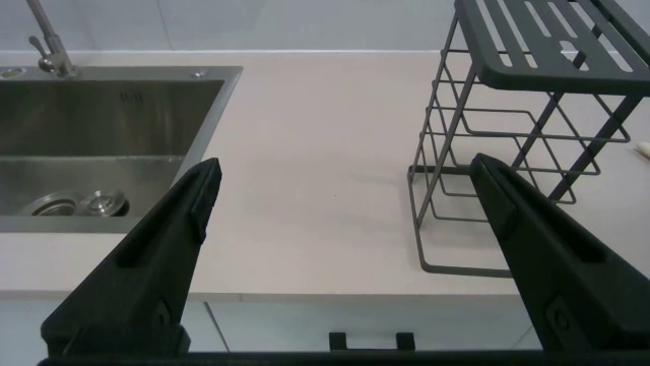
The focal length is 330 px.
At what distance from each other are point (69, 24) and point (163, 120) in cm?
29.6

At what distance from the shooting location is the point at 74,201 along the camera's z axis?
2.005ft

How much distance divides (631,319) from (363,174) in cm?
36.7

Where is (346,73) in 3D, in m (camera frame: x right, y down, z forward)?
(0.045, -0.222, 0.643)

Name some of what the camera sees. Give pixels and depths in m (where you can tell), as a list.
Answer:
- sink (102, 132): 0.674 m
- rack (538, 61)

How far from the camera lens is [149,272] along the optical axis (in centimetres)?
7.6

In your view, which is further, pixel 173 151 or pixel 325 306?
pixel 173 151

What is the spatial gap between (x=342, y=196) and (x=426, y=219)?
9.9cm

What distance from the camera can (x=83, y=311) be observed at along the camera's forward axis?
66mm

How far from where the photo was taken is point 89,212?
0.577 metres

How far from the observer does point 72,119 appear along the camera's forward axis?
65.8cm

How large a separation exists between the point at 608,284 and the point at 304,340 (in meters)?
0.379

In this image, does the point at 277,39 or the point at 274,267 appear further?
the point at 277,39

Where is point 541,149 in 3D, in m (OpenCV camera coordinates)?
(0.315, -0.056, 0.476)

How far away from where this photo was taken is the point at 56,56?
1.979ft

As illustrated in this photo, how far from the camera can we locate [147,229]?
89 millimetres

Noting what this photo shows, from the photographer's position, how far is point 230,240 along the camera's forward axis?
1.157 feet
